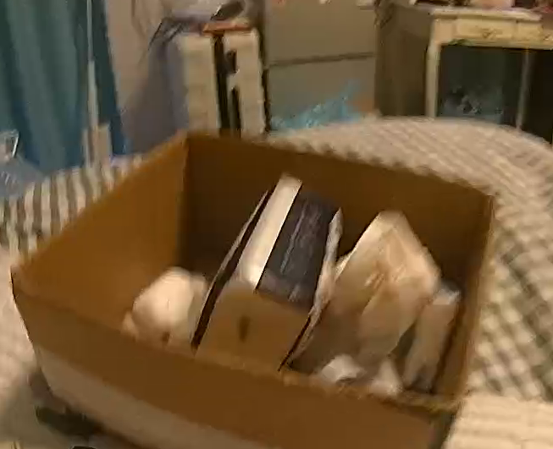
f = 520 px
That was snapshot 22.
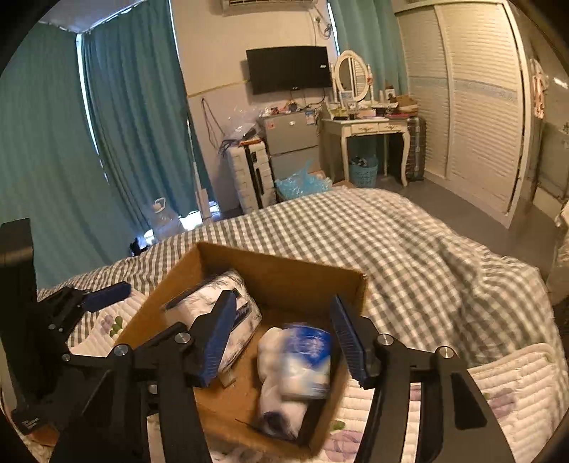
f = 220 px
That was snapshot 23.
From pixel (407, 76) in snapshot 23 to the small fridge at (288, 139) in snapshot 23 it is one thousand seven hundred fourteen millimetres.
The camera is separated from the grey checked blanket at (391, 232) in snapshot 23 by three hundred seventy-nine millimetres.
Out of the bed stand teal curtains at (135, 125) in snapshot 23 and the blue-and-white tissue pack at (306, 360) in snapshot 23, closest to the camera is the blue-and-white tissue pack.
